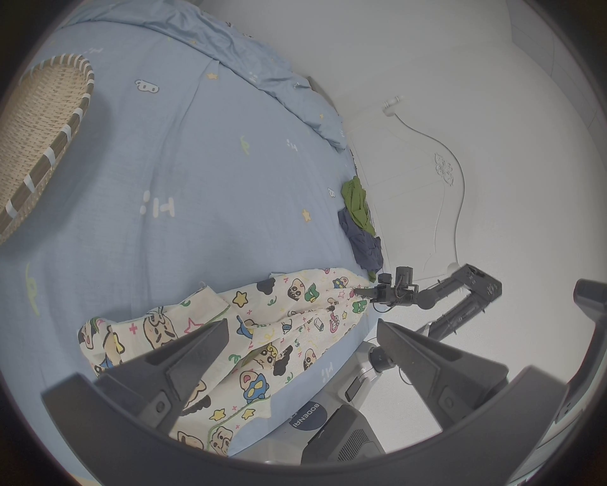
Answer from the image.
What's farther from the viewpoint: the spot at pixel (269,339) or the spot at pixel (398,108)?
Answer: The spot at pixel (398,108).
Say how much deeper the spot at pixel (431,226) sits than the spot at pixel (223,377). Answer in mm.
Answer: Approximately 666 millimeters.
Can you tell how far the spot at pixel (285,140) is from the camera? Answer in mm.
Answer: Approximately 447 millimeters.
